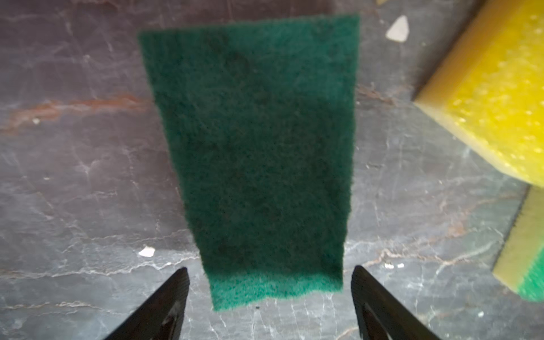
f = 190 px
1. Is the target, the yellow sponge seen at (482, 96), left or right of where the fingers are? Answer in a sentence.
To reach the yellow sponge seen at (482, 96), the hand has to go right.
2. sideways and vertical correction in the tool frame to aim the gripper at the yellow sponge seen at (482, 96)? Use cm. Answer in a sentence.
The in-plane displacement from the gripper axis to the yellow sponge seen at (482, 96) amounts to 8.1 cm right and 7.8 cm up.
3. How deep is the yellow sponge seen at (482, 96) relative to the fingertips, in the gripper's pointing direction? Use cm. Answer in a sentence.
In the gripper's forward direction, the gap from the tips to the yellow sponge seen at (482, 96) measures 1.4 cm.
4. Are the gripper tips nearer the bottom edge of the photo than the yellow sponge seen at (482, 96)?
Yes.
